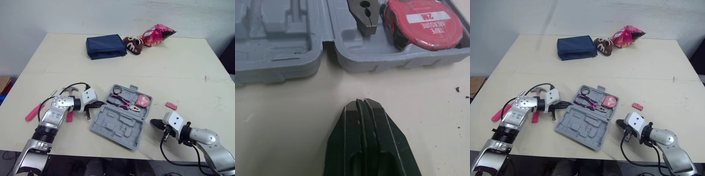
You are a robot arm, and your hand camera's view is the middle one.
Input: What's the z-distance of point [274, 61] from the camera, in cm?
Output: I'd say 8.3 centimetres.
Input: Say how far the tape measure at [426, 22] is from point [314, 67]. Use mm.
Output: The distance is about 94 millimetres.
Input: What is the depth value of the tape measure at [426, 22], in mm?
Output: Around 114 millimetres.
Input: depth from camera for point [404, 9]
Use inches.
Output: Around 4.7 inches.
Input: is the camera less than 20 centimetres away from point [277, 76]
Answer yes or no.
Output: yes
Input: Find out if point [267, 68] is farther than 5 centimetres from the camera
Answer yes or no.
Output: yes
